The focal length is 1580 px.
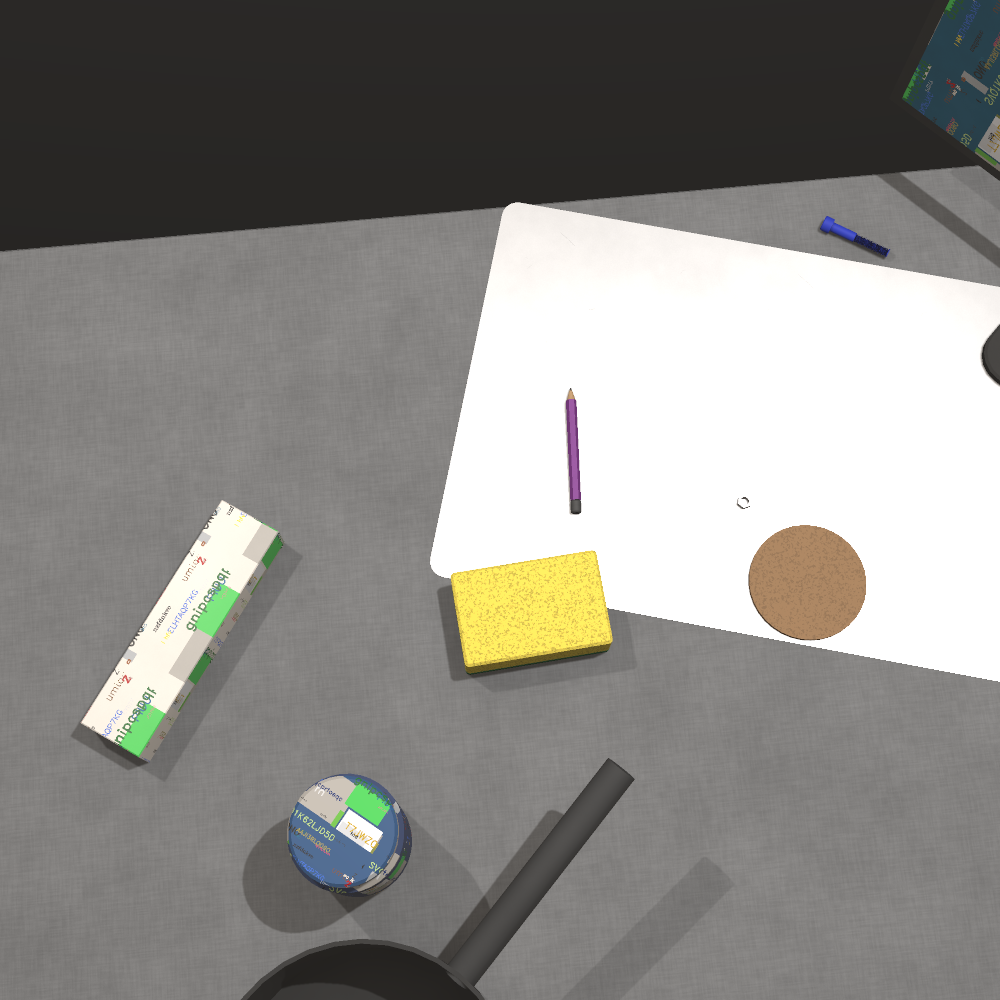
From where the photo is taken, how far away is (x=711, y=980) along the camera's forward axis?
44.05 inches

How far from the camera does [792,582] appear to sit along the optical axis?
3.909ft

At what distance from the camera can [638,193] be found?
1.902m

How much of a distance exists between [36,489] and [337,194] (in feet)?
2.379

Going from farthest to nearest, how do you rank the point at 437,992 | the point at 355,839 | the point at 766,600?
the point at 766,600 → the point at 437,992 → the point at 355,839

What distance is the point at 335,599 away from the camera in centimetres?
119.2

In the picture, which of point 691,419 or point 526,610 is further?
point 691,419

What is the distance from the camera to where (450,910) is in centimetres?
113.1

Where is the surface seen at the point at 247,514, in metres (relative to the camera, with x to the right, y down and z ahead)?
(-0.188, 0.011, 1.172)

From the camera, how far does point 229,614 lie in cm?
115.8

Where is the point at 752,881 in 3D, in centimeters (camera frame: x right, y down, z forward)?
(18.2, 27.5, 113.7)

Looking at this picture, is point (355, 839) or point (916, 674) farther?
point (916, 674)

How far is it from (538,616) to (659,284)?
0.975 ft

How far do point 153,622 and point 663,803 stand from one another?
395 mm

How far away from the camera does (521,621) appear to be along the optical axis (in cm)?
114.8

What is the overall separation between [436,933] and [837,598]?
1.266 feet

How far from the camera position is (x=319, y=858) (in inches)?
40.03
